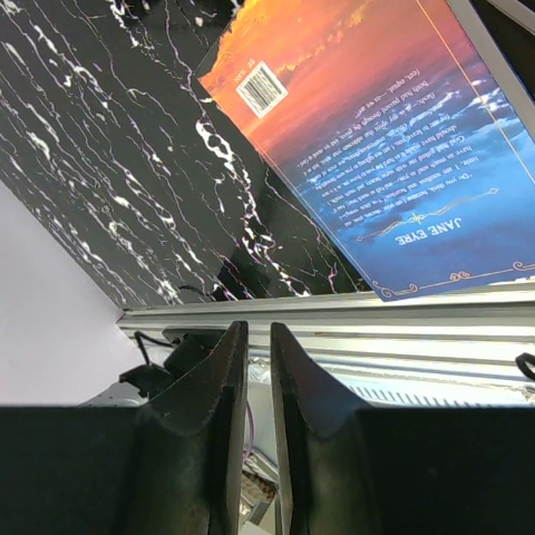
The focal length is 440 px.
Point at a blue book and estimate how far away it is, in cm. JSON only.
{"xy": [388, 110], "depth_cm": 22.1}
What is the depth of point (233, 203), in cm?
42.1
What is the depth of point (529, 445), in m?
0.032
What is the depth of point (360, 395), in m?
0.084
